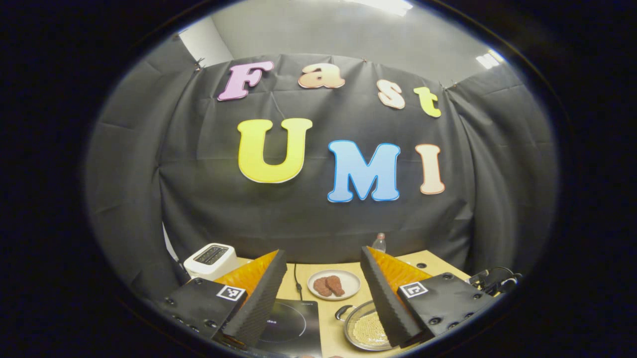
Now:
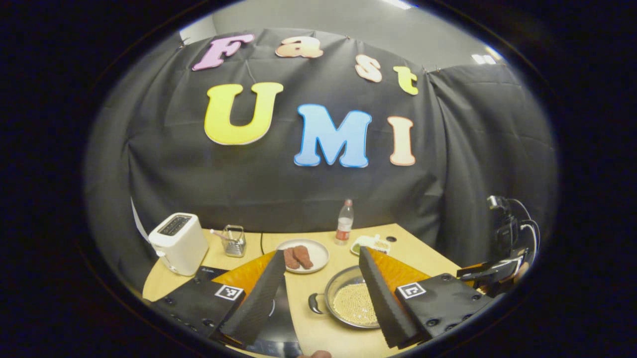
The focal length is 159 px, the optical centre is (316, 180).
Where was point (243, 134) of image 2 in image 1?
[277, 172]
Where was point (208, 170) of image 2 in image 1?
[243, 204]
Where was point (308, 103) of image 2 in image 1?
[338, 139]
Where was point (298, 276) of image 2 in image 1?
[330, 302]
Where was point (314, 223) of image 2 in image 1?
[347, 255]
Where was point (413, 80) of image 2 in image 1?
[434, 101]
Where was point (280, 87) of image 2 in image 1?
[310, 123]
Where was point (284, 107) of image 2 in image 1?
[314, 143]
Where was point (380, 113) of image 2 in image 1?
[407, 141]
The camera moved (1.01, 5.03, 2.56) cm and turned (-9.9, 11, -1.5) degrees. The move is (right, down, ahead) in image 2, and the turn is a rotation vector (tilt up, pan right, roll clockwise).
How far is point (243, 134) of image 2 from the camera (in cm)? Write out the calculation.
Same point in image 1: (277, 172)
Lens distortion: too large to triangulate
Estimated depth: about 50.9 cm
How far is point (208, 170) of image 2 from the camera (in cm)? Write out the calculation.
Same point in image 1: (243, 204)
Lens distortion: too large to triangulate
Estimated depth: about 51.1 cm
